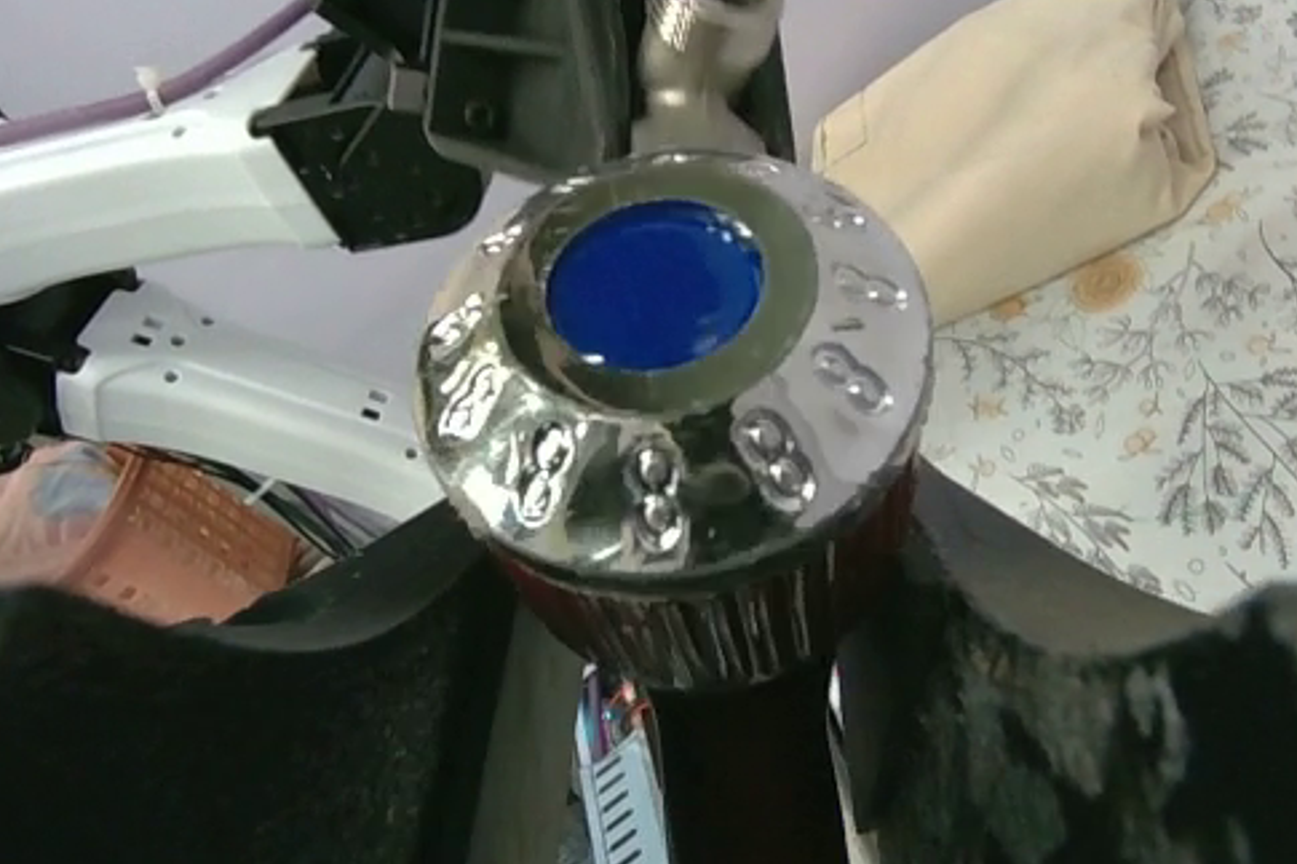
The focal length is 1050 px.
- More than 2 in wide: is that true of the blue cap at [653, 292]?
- No.
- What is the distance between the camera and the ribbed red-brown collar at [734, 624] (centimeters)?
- Approximately 8.2 cm.
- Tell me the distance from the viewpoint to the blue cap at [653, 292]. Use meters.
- Approximately 0.087 m.
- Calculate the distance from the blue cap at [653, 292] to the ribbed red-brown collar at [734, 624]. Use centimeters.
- Approximately 2.7 cm.
